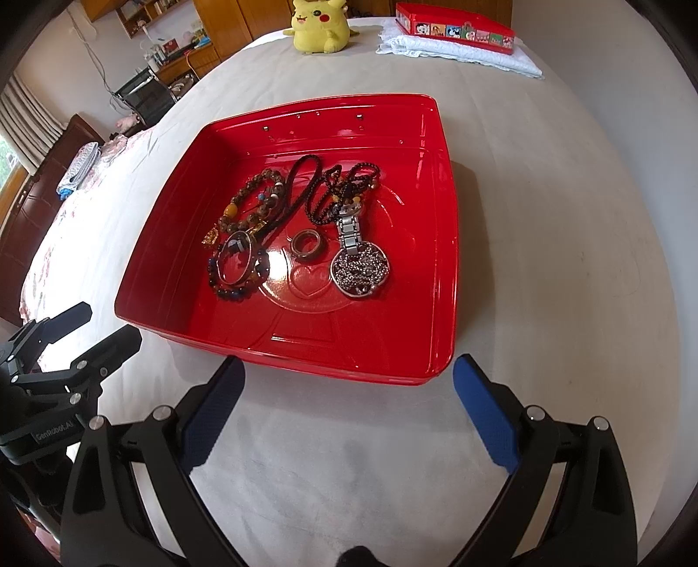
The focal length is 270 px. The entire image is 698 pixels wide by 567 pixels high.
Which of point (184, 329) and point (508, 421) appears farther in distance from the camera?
point (184, 329)

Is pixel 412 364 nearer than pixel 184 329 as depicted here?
Yes

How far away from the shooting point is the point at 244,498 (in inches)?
5.78

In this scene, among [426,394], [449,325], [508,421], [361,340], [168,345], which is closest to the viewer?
[508,421]

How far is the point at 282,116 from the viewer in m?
0.227

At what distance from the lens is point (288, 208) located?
24.1 centimetres

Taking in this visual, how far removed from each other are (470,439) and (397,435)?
0.051 metres

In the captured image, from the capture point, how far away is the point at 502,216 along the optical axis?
0.204 meters

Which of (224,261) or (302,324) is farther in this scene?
(224,261)

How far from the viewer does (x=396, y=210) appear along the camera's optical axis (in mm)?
222

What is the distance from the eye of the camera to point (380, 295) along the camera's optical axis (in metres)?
0.196

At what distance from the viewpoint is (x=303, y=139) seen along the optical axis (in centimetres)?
25.4

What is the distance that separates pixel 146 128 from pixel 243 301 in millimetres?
2501

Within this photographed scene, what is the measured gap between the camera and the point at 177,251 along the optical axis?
0.740 ft

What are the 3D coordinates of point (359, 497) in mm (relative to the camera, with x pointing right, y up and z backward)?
(7, -144, -141)

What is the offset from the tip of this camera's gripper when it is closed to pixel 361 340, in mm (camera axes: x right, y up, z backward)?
(7, -2, -57)

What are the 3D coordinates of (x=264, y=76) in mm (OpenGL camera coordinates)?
(-176, 432, -406)

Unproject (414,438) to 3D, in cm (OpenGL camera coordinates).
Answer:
(4.3, -10.0, -15.3)

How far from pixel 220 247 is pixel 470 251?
22.1 centimetres

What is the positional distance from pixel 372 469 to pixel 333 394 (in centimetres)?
6.1

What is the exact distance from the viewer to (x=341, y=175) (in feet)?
0.811

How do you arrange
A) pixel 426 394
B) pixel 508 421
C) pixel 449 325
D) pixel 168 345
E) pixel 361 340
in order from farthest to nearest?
pixel 168 345
pixel 361 340
pixel 426 394
pixel 449 325
pixel 508 421

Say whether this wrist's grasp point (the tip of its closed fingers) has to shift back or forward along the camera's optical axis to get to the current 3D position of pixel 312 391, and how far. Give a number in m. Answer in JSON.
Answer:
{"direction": "forward", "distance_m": 0.047}

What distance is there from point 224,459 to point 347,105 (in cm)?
32.3

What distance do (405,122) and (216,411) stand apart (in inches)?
10.35

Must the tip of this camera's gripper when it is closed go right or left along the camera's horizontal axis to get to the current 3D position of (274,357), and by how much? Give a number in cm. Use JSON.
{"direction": "left", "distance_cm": 3.8}

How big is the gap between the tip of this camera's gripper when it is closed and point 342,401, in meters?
0.059
